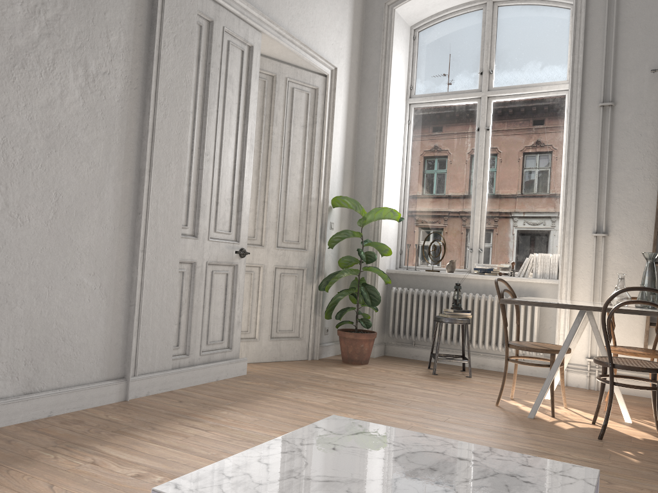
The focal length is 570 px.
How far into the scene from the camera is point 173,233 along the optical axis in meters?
3.90

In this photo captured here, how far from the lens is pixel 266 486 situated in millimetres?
1317

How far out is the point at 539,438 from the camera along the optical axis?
3318mm

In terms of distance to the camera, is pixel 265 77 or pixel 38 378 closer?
pixel 38 378

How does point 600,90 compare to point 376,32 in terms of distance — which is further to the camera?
point 376,32

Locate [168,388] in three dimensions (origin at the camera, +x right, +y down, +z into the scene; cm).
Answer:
(-109, 93, 388)

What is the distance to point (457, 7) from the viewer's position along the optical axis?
6269mm

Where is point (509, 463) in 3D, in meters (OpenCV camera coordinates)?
(0.51, 0.59, 1.60)

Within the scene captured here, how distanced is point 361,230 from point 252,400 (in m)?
2.36

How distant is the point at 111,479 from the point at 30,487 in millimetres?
290

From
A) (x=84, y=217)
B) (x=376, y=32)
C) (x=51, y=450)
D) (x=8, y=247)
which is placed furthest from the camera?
(x=376, y=32)

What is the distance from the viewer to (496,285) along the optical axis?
4.17 m

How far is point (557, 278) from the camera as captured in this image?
5.45m

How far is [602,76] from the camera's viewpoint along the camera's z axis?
16.7 feet

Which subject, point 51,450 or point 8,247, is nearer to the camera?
point 51,450

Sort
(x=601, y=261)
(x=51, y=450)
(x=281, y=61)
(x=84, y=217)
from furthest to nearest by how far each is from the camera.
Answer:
1. (x=281, y=61)
2. (x=601, y=261)
3. (x=84, y=217)
4. (x=51, y=450)

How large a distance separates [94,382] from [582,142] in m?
4.44

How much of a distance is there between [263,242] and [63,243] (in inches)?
88.6

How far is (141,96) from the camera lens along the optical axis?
3603 millimetres

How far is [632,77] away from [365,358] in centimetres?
347

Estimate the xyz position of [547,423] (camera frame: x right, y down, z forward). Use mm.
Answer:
(1409, 1111, 3680)

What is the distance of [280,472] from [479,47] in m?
5.78

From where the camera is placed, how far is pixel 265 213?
5253 mm
